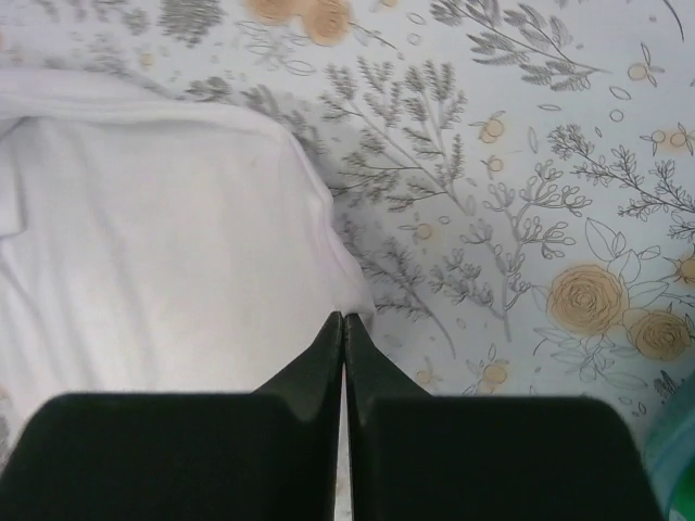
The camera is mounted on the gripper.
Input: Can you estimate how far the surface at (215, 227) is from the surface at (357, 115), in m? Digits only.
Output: 0.120
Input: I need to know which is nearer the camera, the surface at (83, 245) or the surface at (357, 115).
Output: surface at (357, 115)
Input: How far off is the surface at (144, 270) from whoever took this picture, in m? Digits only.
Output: 0.309
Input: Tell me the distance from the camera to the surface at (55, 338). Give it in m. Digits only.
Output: 0.339
